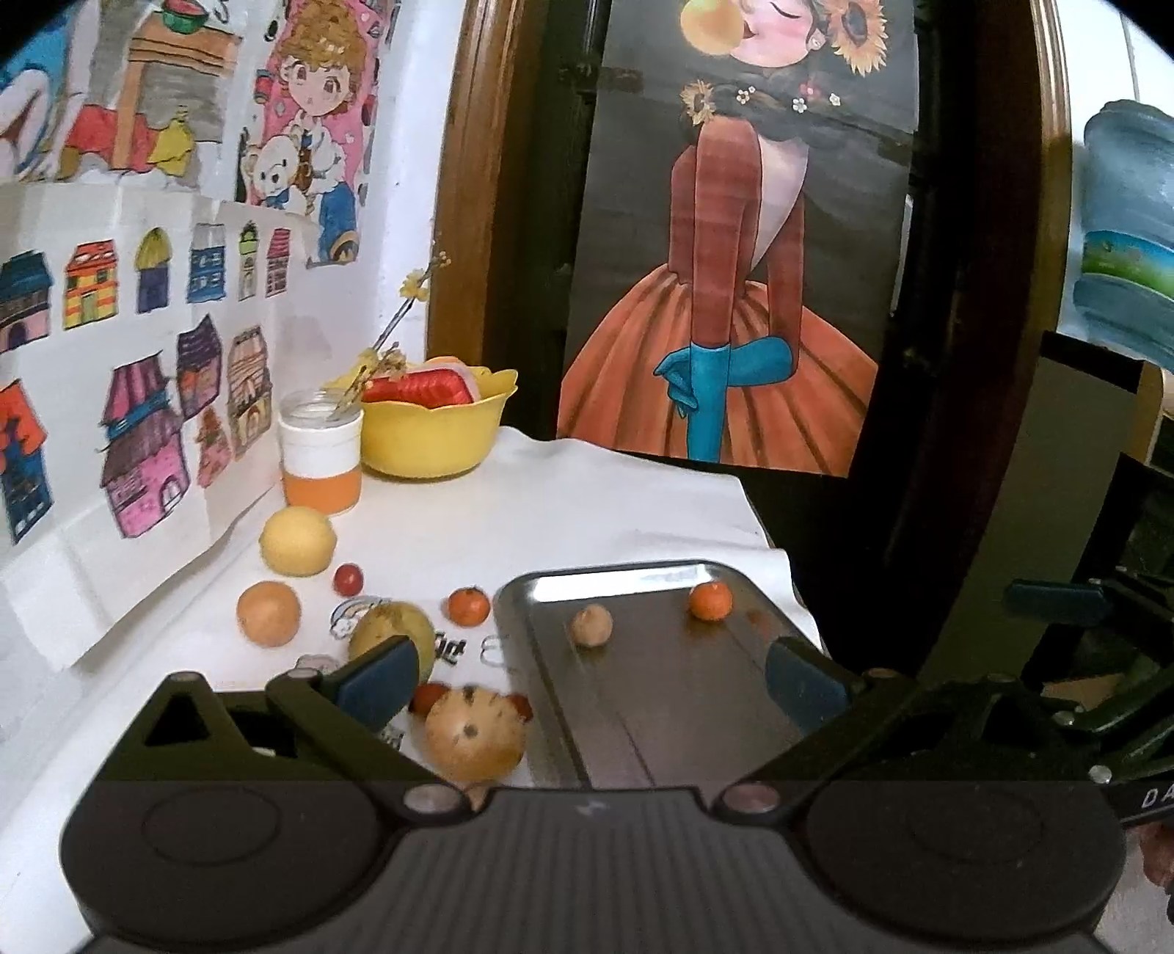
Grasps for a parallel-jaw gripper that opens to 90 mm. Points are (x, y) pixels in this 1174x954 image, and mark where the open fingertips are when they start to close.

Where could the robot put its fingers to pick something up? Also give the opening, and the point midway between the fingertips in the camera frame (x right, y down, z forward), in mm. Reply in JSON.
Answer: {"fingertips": [[324, 594], [375, 580]], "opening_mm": 42, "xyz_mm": [-184, 59, 382]}

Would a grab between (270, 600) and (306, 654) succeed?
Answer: Yes

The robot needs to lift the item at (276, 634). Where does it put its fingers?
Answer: [[222, 647], [318, 606]]

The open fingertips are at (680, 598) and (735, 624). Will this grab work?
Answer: Yes

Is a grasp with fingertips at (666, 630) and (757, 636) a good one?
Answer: No

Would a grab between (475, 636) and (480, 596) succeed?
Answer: Yes

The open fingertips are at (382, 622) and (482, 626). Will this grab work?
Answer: No

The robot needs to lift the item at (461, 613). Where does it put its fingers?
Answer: [[421, 606], [517, 612]]

